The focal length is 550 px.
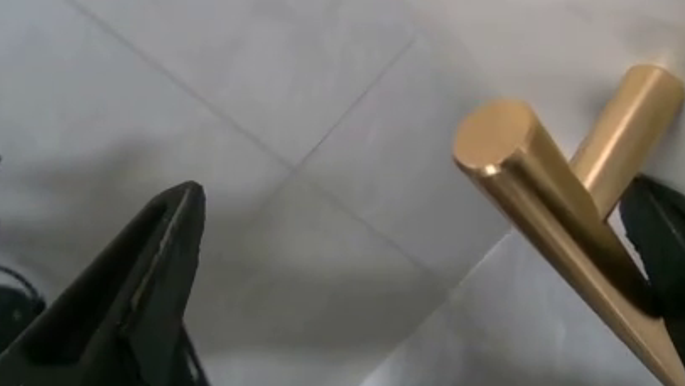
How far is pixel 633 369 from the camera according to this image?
74.9cm

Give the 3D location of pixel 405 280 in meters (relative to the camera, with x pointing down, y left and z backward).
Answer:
(0.139, -0.101, -0.870)

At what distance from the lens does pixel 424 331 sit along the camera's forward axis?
948 millimetres

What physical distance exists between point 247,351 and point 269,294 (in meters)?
0.113

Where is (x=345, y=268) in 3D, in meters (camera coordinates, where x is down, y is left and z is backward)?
(0.112, -0.004, -0.816)

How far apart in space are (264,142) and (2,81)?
26.3 centimetres

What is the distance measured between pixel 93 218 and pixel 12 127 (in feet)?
0.420

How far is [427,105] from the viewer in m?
0.706

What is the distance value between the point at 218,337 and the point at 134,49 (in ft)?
1.400

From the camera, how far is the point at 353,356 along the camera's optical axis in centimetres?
92.4

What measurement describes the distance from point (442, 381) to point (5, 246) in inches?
27.60

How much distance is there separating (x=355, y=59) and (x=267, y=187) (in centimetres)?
19.1

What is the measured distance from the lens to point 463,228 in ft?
2.794

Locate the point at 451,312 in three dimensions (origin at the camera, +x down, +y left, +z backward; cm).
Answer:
(20.8, -18.9, -94.7)

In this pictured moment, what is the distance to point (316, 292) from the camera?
0.821 meters

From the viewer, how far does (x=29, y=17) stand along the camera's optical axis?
1.726ft

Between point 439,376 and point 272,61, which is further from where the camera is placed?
point 439,376

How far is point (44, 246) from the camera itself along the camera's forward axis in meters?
0.643

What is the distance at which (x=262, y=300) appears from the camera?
79.7 centimetres

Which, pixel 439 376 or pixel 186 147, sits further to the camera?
pixel 439 376

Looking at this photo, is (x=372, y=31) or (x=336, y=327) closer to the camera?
(x=372, y=31)
